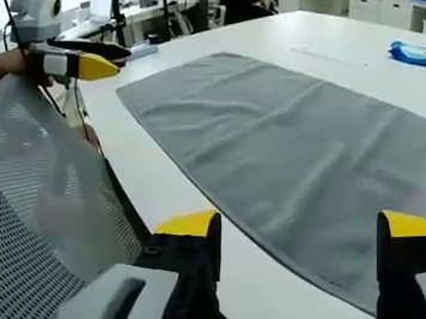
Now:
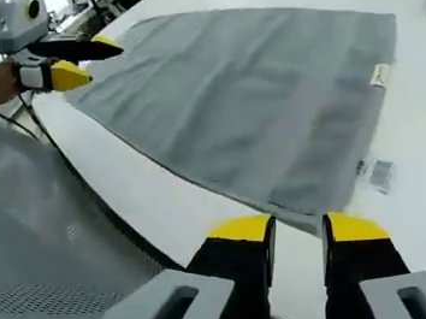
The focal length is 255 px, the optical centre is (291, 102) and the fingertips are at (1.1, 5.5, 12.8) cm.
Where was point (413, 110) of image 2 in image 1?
out of view
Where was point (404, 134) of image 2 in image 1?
out of view
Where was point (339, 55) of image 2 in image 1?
out of view
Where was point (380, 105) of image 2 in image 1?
out of view
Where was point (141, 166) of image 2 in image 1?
[238, 241]
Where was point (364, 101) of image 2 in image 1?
out of view
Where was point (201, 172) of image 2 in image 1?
[316, 270]
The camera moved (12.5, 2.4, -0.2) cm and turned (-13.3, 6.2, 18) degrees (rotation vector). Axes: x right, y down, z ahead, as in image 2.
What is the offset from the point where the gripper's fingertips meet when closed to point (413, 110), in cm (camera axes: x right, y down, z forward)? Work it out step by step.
In image 1: out of view, so can't triangulate
Estimated depth: about 23.0 cm
Right of the camera: about 12.0 cm
Down from the camera: about 0.8 cm
Offset = (right, down, depth) - fingertips = (12.0, 0.8, 23.0) - (1.1, 5.5, 12.8) = (10.9, -4.7, 10.2) cm
Would closing now pinch that exact spot? no
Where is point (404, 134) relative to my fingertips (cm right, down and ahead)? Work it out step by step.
In image 1: out of view, so can't triangulate
Estimated depth: about 21.3 cm
Right of the camera: about 10.2 cm
Down from the camera: about 2.9 cm
Offset = (right, down, depth) - fingertips = (10.2, 2.9, 21.3) - (1.1, 5.5, 12.8) = (9.1, -2.6, 8.5) cm
Would closing now pinch that exact spot? no
